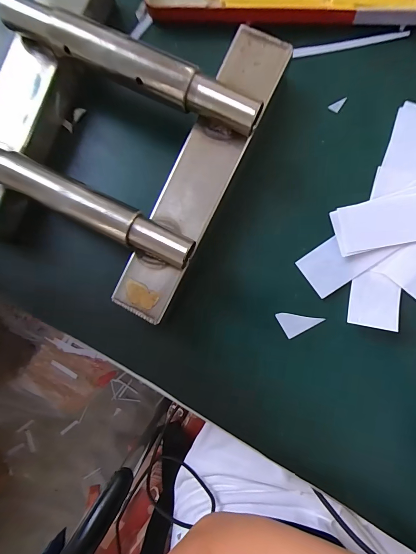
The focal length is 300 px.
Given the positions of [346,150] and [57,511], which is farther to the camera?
[57,511]

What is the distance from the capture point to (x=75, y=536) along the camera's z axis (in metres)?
0.299

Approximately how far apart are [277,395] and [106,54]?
0.254 meters

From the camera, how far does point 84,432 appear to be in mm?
887

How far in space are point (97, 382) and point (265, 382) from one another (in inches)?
22.14

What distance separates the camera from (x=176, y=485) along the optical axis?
384mm

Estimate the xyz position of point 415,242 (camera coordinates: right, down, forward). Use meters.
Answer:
(0.141, -0.020, 0.214)

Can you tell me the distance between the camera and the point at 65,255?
0.960 feet

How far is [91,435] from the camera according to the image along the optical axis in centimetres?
89.6

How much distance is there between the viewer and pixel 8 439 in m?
0.844

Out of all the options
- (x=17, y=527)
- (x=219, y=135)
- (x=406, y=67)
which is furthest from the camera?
(x=17, y=527)

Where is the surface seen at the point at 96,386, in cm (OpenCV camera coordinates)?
(-26.4, 26.6, 66.5)

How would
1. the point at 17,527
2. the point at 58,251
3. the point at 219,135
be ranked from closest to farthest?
the point at 219,135, the point at 58,251, the point at 17,527

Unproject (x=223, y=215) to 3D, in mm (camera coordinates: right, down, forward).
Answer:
(11, -41, 226)

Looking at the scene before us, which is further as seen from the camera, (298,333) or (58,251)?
(58,251)

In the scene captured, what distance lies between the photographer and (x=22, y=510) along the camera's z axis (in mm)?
854

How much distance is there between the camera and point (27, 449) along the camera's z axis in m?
0.847

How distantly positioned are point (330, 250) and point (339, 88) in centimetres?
11.3

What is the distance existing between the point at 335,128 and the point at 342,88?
2.7cm

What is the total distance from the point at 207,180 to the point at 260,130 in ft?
0.207

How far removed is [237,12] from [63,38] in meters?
0.121

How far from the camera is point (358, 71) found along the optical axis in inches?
9.20

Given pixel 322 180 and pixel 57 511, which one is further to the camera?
pixel 57 511
